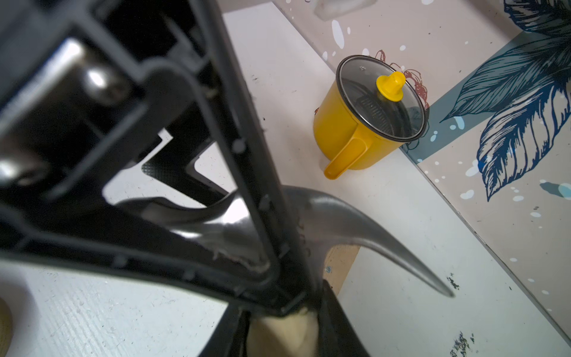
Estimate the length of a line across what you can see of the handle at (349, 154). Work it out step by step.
True size ≈ 9.7 cm
Opposite edges: (331, 179), (368, 129)
Apparent size = √((368 - 331)² + (179 - 129)²) = 62 px
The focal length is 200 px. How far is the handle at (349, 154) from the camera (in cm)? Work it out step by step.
Distance from the camera = focal length × true size / apparent size = 200 × 9.7 / 62 = 31.3 cm
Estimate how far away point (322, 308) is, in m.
0.08
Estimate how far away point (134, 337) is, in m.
0.22
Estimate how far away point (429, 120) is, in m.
0.46
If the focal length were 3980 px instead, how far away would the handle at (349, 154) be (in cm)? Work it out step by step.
Distance from the camera = focal length × true size / apparent size = 3980 × 9.7 / 62 = 622.7 cm
